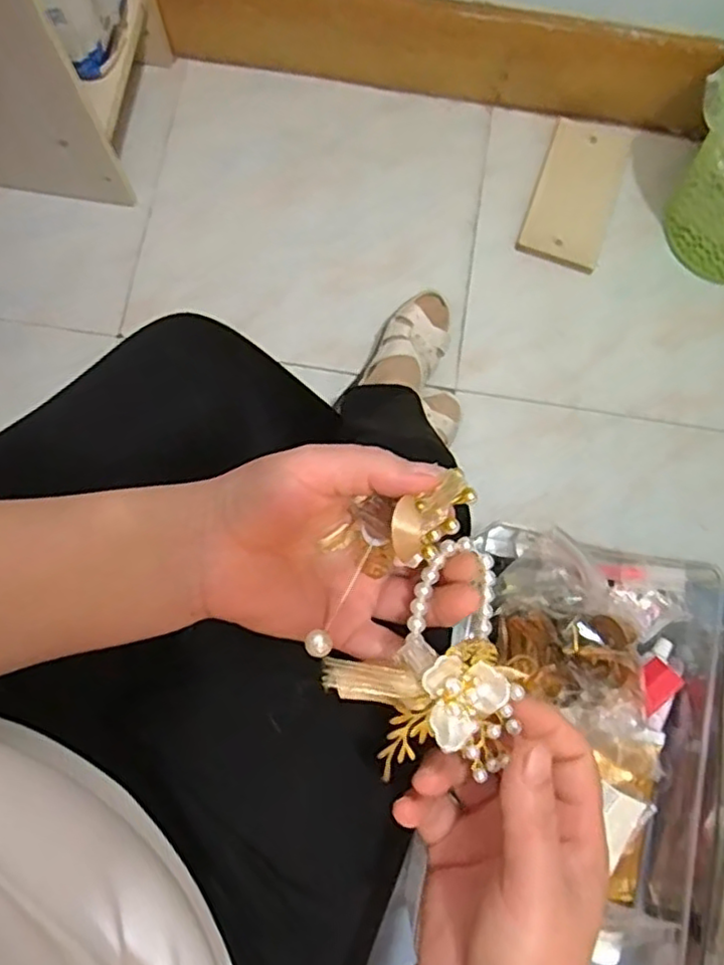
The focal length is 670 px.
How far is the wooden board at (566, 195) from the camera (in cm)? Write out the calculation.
Edges: (598, 124), (552, 261)
True span ≈ 22.5 cm
Span in pixels = sqrt((598 - 552)^2 + (261 - 124)^2) = 145 px
Distance = focal length * true span / span in pixels = 670 * 22.5 / 145 = 104.0 cm
